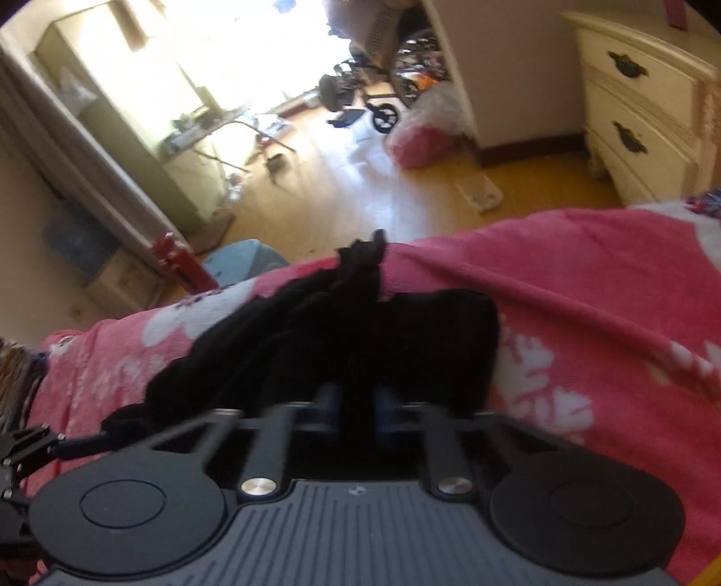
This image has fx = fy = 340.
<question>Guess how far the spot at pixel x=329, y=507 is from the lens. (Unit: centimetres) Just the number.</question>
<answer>5.3</answer>
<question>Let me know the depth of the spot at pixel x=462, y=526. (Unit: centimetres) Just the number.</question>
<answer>4.7</answer>
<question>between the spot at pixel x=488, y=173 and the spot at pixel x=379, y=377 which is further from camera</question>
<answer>spot at pixel x=488, y=173</answer>
